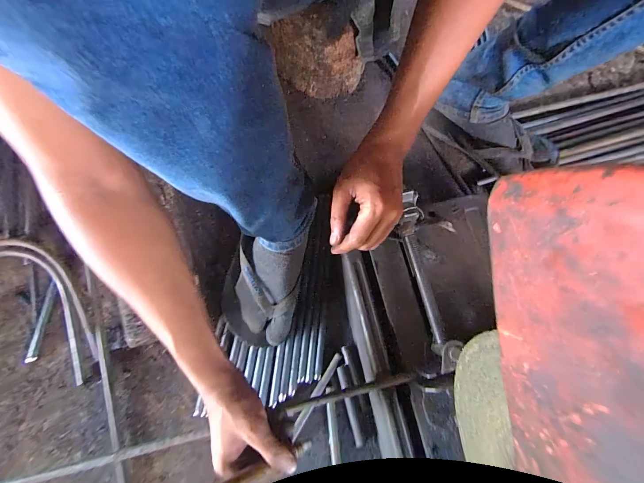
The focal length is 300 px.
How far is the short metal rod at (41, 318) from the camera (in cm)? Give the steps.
Edges: (53, 282), (29, 362)
True size ~ 13.4 cm
Size in the image = sqrt((53 - 29)**2 + (362 - 282)**2) = 84 px
Distance from the camera = focal length * true size / size in the image = 300 * 13.4 / 84 = 47.9 cm
